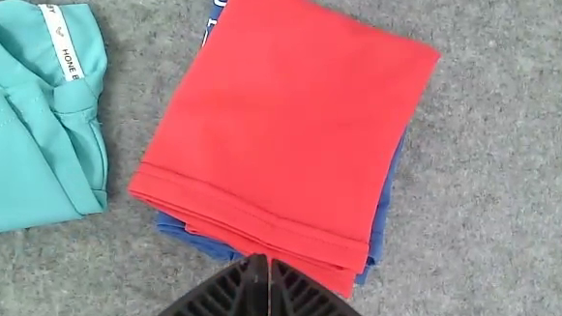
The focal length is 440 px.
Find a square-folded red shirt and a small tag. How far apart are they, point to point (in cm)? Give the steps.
Square-folded red shirt: pixel (269, 153), depth ≈ 24.9 cm
Small tag: pixel (52, 14), depth ≈ 26.2 cm
Difference in the image plane ≈ 15.4 cm
Depth difference = 26.2 − 24.9 = 1.3 cm
Straight-line distance = √(difference in the image plane² + depth difference²) = √(15.4² + 1.3²) = 15.5 cm
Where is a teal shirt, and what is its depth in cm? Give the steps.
Pixel: (44, 158)
Edge pixels: (44, 13), (44, 223)
Span in the image = 223 − 13 = 210 px
True span ≈ 12.4 cm
Depth = focal length × true span ÷ span in the image = 440 × 12.4 ÷ 210 = 26.0 cm
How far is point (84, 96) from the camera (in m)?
0.26
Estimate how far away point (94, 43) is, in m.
0.27
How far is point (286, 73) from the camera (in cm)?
26.1
